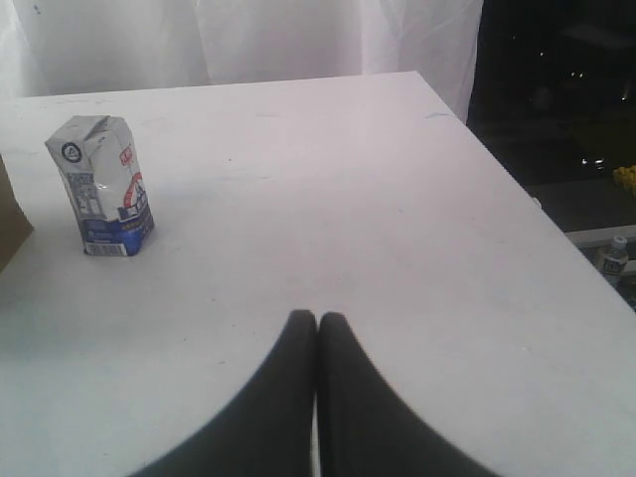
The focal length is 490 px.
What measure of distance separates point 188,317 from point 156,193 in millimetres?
177

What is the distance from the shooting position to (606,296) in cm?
33.7

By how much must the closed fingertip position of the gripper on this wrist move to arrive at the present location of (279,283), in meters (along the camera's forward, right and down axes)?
(0.244, -0.027, 0.019)

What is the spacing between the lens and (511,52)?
2.16 meters

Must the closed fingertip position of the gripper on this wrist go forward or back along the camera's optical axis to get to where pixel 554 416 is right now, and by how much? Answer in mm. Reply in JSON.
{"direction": "forward", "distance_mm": 147}

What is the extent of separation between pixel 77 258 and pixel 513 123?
7.583 feet

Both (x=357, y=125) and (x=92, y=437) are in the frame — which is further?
(x=357, y=125)

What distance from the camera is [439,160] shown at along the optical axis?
0.50 m

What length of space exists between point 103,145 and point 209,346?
6.31 inches

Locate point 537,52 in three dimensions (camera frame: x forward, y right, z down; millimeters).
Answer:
(2180, 971, -720)

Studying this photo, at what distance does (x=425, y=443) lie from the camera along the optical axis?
67mm

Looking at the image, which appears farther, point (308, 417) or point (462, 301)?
point (462, 301)

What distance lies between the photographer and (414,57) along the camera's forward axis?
2.645 ft

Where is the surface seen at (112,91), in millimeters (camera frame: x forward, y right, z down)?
(712, -295, -178)

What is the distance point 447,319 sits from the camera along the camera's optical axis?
1.072ft

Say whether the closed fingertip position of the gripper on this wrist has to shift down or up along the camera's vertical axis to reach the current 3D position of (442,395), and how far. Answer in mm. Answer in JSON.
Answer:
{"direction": "down", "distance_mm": 71}

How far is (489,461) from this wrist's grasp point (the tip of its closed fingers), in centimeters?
18.2

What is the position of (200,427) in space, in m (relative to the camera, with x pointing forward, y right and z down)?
(0.273, -0.065, 0.118)

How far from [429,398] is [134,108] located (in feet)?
1.79

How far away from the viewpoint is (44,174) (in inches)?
20.43

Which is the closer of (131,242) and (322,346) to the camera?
(322,346)

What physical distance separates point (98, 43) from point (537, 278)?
0.68 metres

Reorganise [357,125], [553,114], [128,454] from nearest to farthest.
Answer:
[128,454]
[357,125]
[553,114]

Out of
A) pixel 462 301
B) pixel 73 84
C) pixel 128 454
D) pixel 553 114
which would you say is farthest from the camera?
pixel 553 114

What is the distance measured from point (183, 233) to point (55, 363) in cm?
14.3

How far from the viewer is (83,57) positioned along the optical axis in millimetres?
742

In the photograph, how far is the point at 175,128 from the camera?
0.60 metres
